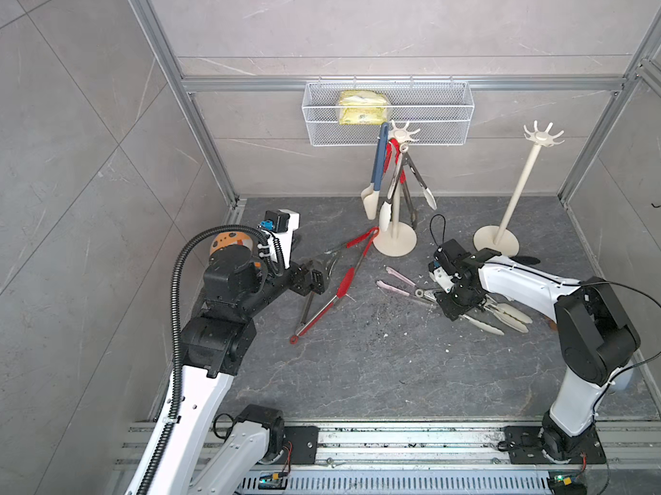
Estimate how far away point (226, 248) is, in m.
0.500
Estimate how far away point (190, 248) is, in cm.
46.2
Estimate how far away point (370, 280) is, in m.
1.018
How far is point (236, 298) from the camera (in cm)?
48.1
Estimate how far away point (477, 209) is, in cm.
120.3
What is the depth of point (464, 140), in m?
0.959
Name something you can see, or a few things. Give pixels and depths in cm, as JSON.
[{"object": "yellow packet in basket", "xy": [351, 97], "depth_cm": 85.6}, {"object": "white wire mesh basket", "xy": [354, 113], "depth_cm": 87.3}]
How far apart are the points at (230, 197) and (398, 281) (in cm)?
68.7
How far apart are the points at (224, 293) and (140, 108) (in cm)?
60.9
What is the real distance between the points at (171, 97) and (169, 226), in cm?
34.9
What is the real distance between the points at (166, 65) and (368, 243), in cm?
71.1
